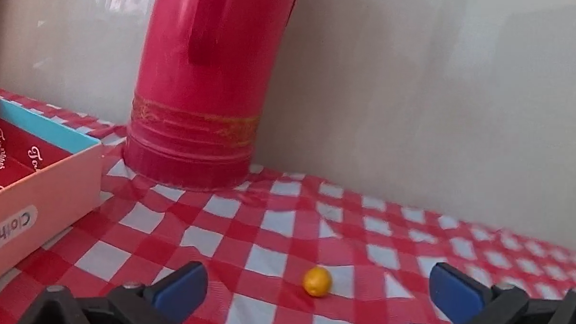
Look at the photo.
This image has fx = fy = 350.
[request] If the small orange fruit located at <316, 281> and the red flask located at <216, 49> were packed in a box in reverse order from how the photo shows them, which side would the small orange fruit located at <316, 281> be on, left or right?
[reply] Left
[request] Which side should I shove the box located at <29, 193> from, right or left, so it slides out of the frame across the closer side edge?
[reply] Right
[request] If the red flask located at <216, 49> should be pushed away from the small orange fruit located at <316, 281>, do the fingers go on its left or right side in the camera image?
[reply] Right
